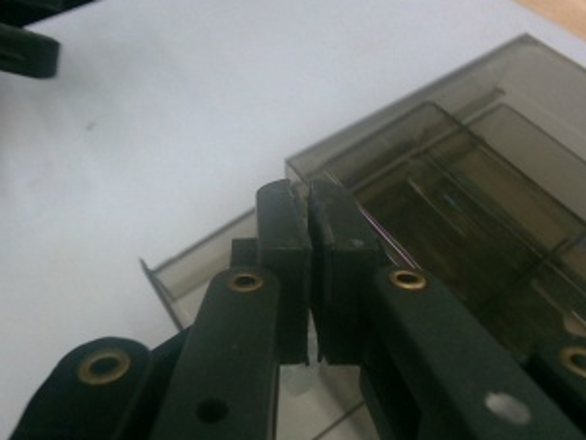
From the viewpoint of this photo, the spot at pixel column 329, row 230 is 8.7 centimetres away.
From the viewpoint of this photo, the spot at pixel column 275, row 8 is 37.8 centimetres away.
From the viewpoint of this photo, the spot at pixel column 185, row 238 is 25.8 centimetres away.
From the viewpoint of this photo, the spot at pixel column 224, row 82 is 32.9 centimetres away.
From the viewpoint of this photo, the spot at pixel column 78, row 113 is 31.3 centimetres away.
